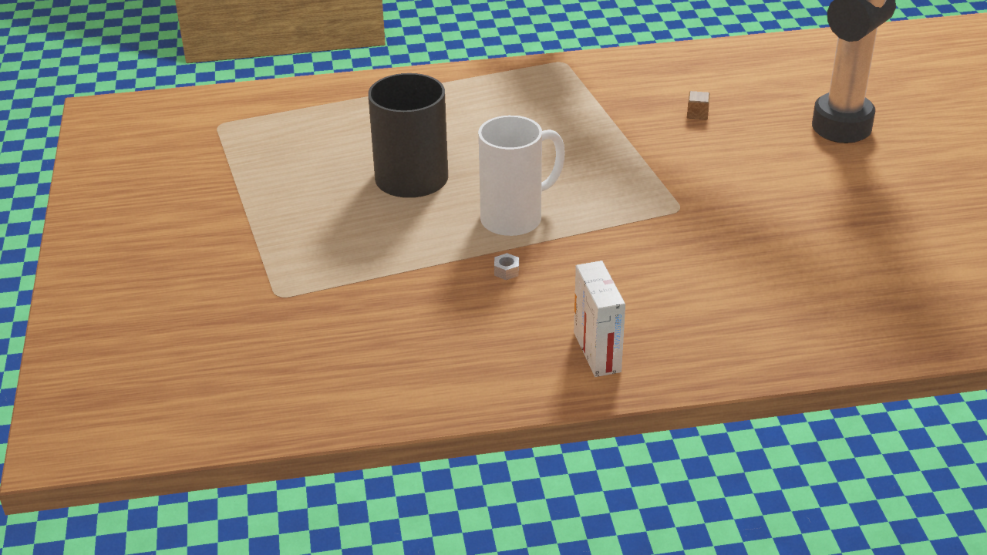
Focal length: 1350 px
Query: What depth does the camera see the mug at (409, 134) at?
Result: 1.50 m.
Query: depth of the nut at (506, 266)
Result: 1.42 m.
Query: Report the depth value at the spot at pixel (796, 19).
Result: 3.88 m.
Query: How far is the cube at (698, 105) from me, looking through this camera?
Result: 1.66 m.
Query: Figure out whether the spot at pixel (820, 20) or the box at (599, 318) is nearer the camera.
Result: The box at (599, 318).
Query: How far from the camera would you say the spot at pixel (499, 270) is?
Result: 1.42 m.
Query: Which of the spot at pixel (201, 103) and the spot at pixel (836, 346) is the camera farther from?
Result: The spot at pixel (201, 103).
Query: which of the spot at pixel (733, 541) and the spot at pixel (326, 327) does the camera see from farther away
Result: The spot at pixel (733, 541).
